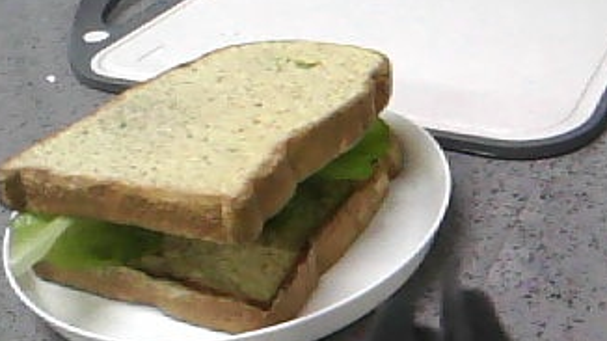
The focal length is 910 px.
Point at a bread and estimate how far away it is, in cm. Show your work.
Location: (203, 148)
Edge pixels: (79, 215), (391, 73)
Size in pixels = √((391 - 79)² + (215 - 73)²) = 343 px
Actual size ≈ 13.4 cm
Depth = focal length × actual size / size in pixels = 910 × 13.4 / 343 = 35.6 cm
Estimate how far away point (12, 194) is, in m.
0.340
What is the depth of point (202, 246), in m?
0.353
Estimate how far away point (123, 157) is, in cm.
33.4
